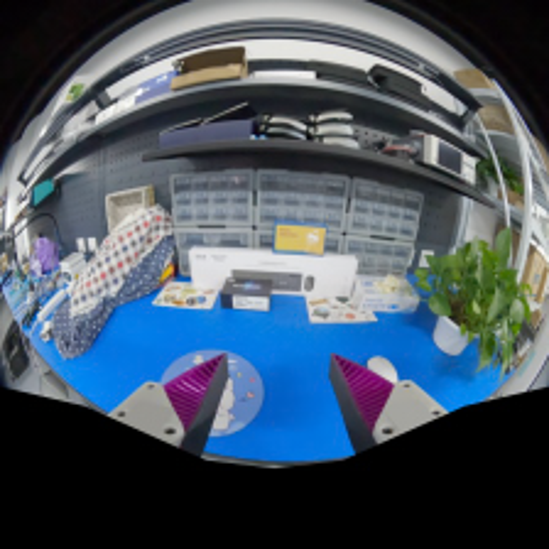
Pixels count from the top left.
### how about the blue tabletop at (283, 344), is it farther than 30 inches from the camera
No

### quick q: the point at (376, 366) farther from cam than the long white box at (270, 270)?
No

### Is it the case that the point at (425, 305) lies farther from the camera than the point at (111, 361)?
Yes

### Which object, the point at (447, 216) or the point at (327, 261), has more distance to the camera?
I'd go with the point at (447, 216).

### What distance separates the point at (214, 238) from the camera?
About 27.1 inches from the camera.

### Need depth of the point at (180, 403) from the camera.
The camera is 3.3 inches from the point at (180, 403).

